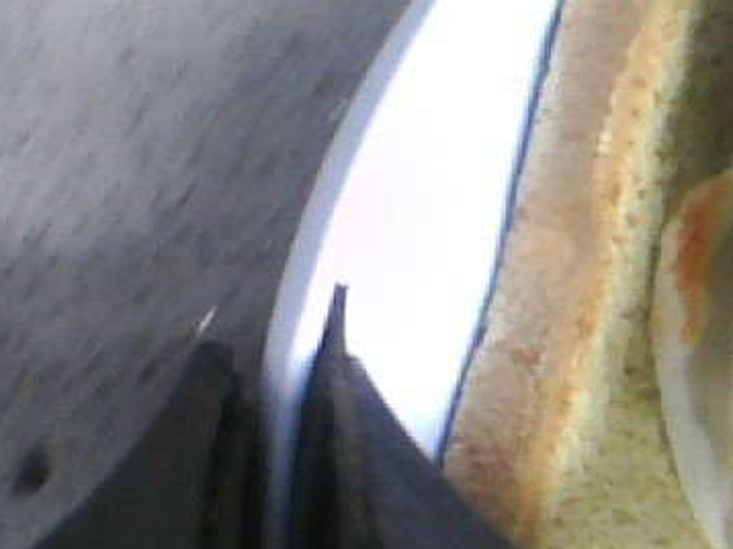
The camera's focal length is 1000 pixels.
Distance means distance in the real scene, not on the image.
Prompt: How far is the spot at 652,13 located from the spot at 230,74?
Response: About 0.084 metres apart.

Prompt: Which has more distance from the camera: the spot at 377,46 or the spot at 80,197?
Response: The spot at 377,46, by depth.

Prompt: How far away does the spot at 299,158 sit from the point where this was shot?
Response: The depth is 0.210 metres.

